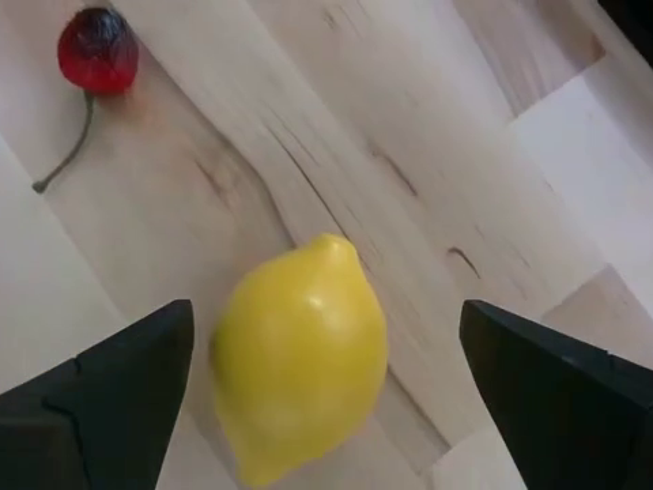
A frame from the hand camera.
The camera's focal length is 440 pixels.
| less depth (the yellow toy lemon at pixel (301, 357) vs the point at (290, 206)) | The yellow toy lemon at pixel (301, 357). |
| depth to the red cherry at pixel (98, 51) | 12 cm. |
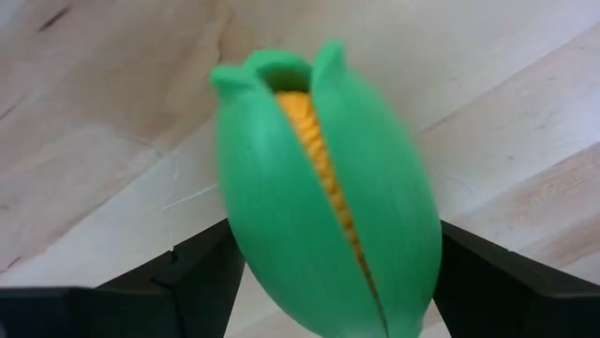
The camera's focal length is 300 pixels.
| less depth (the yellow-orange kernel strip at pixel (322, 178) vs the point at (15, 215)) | The yellow-orange kernel strip at pixel (322, 178). |
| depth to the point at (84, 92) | 10 cm. |
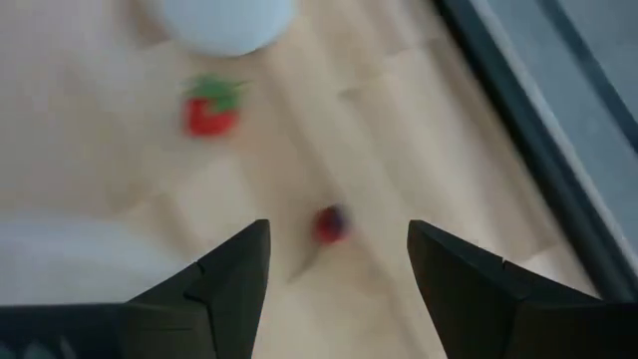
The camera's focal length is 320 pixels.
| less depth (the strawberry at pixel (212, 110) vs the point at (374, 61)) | The strawberry at pixel (212, 110). |
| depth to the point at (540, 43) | 25 cm. |
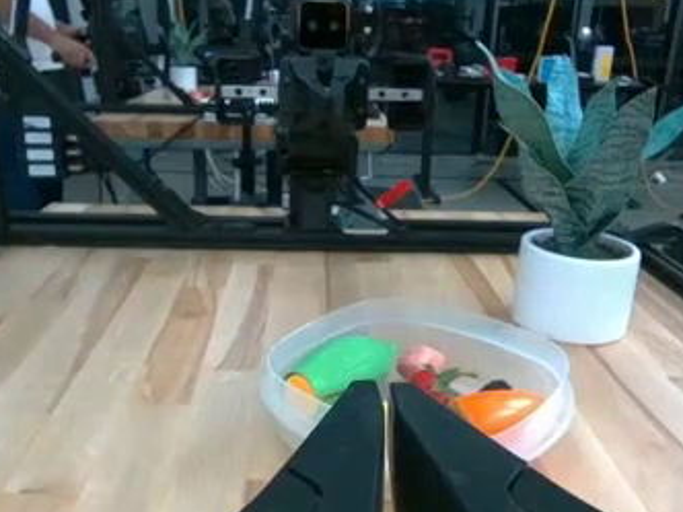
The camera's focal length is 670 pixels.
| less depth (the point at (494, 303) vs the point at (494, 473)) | The point at (494, 473). |
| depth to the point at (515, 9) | 414 cm. |
